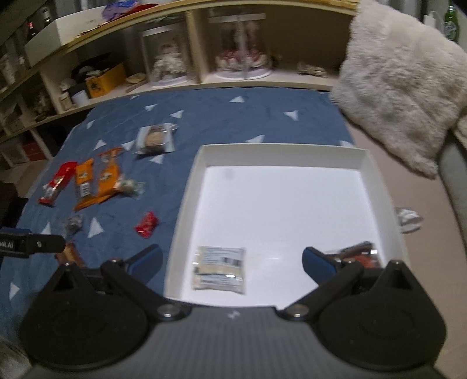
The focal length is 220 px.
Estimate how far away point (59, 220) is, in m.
0.361
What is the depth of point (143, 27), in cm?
51.3
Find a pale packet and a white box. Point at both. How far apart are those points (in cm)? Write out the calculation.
Pale packet: pixel (219, 268), depth ≈ 28.7 cm
White box: pixel (376, 175), depth ≈ 32.2 cm
Gap in the image plane ≈ 30.7 cm
Depth gap = 32.2 - 28.7 = 3.5 cm
Total distance = sqrt(gap in the image plane^2 + depth gap^2) = sqrt(30.7^2 + 3.5^2) = 30.9 cm
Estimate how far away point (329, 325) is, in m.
0.047
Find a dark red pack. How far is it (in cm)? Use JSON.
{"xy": [360, 254], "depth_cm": 25.6}
